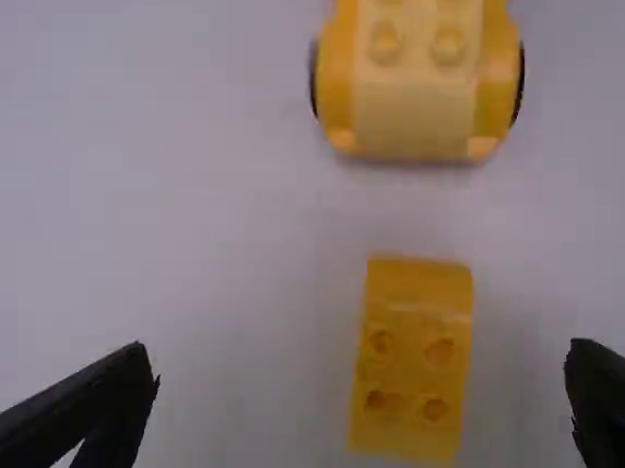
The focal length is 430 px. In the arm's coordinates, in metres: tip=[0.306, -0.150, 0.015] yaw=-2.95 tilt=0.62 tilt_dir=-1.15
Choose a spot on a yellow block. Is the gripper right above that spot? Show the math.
Yellow block: at (412, 363)
Spot straight below the gripper: (376, 345)
Gap right in the picture: about 0.009 m
Gap up in the picture: about -0.004 m
Picture right, in the arm's axes = (cos(yaw), sin(yaw)) = (cos(-2.95), sin(-2.95)) = (-0.982, -0.190)
Picture up, in the arm's axes = (-sin(yaw), cos(yaw)) = (0.190, -0.982)
Move = gap right * picture right + gap up * picture up = 0.009 * (-0.982, -0.190) + (-0.004) * (0.190, -0.982) = (-0.010, 0.002) m
New position = tip + move = (0.306, -0.150) + (-0.010, 0.002) = (0.296, -0.148) m
Length of the move = sqrt((-0.010)^2 + 0.002^2) = 0.010 m
Lined up (within 0.02 m)? 0.010 < 0.02, so yes
